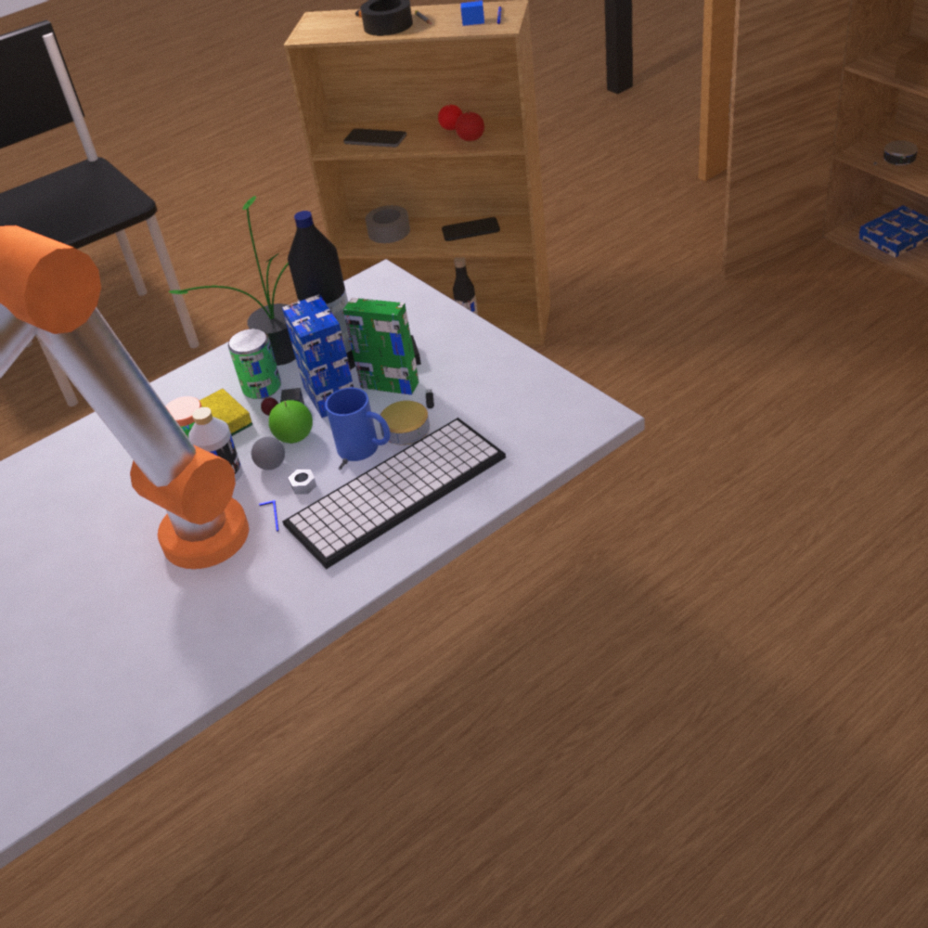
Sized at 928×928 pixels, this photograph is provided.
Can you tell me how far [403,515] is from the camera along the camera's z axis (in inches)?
69.02

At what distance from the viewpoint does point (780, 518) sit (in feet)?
8.154

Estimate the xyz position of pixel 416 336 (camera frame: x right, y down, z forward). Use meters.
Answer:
(-0.092, -0.244, 2.125)

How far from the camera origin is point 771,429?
2702mm

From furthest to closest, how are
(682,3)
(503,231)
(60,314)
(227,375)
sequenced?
(682,3) > (503,231) > (227,375) > (60,314)

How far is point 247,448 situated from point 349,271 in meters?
1.265

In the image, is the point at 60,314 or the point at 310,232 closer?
the point at 60,314

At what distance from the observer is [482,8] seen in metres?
2.509

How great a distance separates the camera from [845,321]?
2.978 metres

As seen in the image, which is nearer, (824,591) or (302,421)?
(302,421)

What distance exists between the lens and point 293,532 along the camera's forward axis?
1.754m

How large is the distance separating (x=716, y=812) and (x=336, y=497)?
89.1 cm

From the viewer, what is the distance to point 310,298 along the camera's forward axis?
76.21 inches

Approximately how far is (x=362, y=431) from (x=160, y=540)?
369 mm

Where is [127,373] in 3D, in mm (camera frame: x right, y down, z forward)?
(-450, -121, 1486)

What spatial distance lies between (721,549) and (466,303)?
1.034m

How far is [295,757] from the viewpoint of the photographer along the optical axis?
2.169 metres
